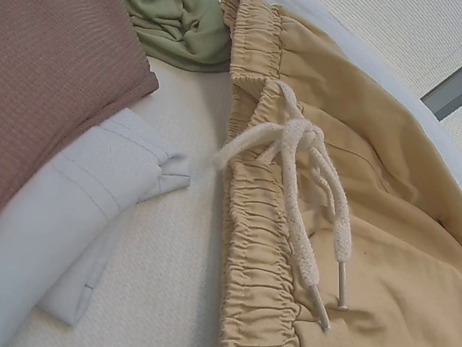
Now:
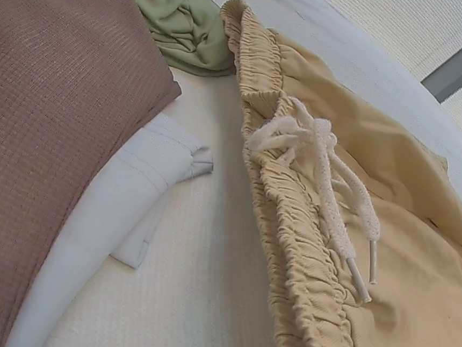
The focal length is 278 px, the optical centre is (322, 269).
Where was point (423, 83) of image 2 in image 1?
[422, 99]
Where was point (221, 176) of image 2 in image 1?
[201, 194]
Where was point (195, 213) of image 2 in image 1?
[161, 245]
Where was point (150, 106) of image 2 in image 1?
[110, 99]
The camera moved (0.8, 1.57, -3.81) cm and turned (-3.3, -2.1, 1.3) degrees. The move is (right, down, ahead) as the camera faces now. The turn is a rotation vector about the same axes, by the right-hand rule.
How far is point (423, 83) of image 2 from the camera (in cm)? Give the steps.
In image 1: (422, 99)
Lens distortion: too large to triangulate
Estimated depth ≈ 125.5 cm
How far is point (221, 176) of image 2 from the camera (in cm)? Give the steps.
In image 1: (201, 194)
Lens distortion: too large to triangulate
Estimated depth ≈ 15.7 cm
